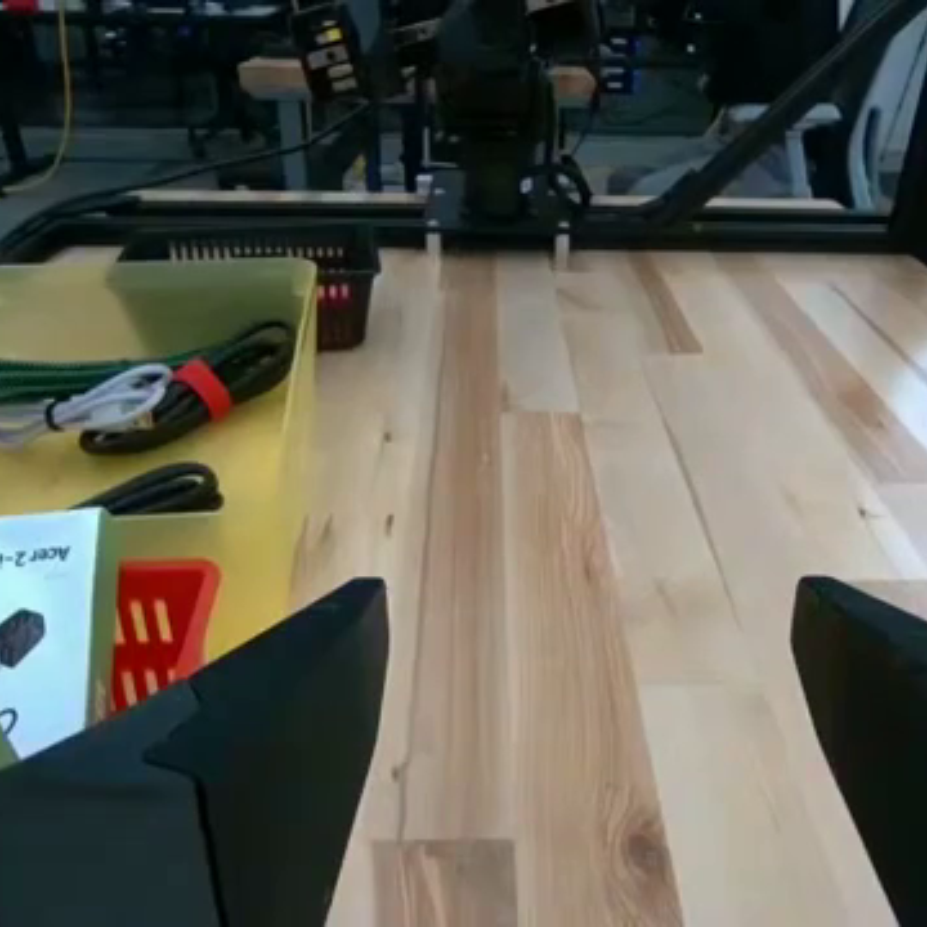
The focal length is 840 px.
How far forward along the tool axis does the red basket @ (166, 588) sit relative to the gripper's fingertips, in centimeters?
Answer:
12.0 centimeters
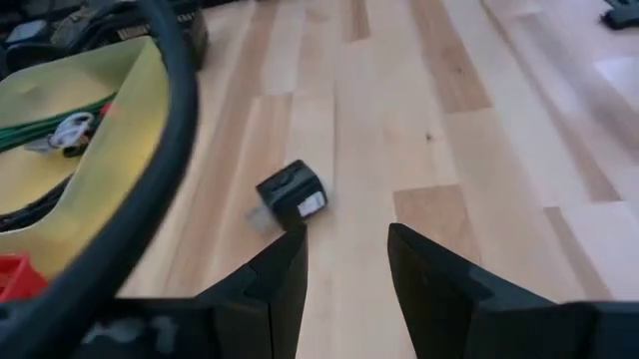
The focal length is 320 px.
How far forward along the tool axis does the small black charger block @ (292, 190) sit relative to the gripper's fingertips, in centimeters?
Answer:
10.2 centimeters
